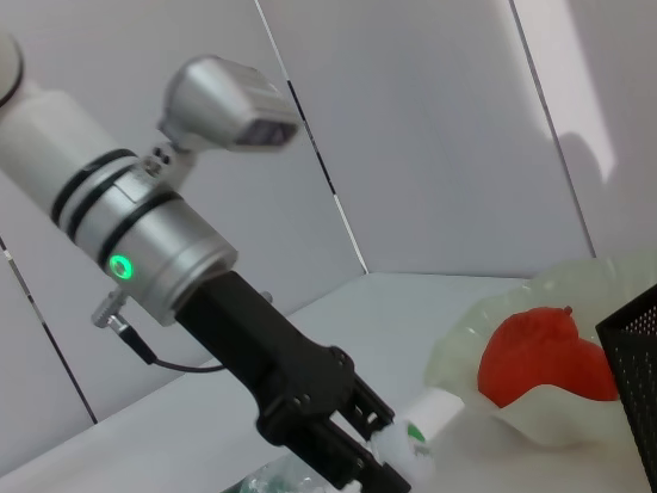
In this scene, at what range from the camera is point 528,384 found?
1.450ft

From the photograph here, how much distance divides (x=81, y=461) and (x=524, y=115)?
0.56m

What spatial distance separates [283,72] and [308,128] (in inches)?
3.12

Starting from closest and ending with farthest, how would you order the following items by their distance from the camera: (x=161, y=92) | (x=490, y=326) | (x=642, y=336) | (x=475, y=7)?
(x=642, y=336), (x=490, y=326), (x=475, y=7), (x=161, y=92)

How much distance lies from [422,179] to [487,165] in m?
0.11

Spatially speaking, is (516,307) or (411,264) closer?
(516,307)

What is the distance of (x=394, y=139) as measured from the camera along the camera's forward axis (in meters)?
0.83

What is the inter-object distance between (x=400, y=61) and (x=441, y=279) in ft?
0.85

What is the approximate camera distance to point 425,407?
561mm

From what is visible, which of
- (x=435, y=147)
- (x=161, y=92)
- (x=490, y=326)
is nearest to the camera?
(x=490, y=326)

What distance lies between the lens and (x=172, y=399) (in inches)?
32.56

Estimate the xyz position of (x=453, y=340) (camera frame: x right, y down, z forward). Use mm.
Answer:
(92, 69, 528)

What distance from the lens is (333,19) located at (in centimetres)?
82.7

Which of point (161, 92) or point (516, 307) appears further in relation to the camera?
point (161, 92)

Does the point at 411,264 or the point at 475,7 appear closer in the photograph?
the point at 475,7

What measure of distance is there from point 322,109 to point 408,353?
0.38 metres

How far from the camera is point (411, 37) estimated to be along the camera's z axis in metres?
0.73

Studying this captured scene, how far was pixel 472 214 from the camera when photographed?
0.78 metres

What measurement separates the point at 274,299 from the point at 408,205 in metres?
0.23

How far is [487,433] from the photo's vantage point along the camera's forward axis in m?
0.49

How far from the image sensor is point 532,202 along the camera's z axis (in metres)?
0.69

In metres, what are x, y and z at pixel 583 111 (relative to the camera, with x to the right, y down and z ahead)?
(0.211, -0.111, 0.601)

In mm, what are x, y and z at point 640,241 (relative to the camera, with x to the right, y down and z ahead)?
(264, -4, 610)
